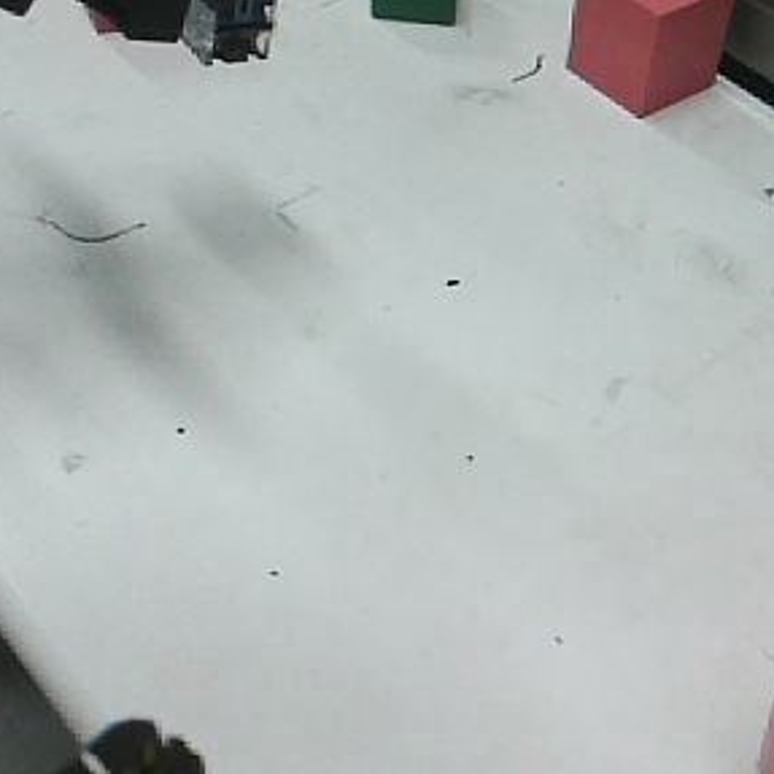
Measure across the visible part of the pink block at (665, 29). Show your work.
Actual size ~ 8.2 cm
Endpoints: (574, 8), (724, 44)
Apparent size = sqrt((724 - 574)**2 + (44 - 8)**2) = 154 px
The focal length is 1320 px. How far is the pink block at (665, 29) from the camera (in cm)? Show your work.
Distance from the camera = focal length * actual size / apparent size = 1320 * 8.2 / 154 = 70.3 cm
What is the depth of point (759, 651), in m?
0.484
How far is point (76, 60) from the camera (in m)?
0.699
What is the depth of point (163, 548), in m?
0.491
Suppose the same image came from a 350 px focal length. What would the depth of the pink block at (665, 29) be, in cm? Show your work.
Distance from the camera = focal length * actual size / apparent size = 350 * 8.2 / 154 = 18.6 cm
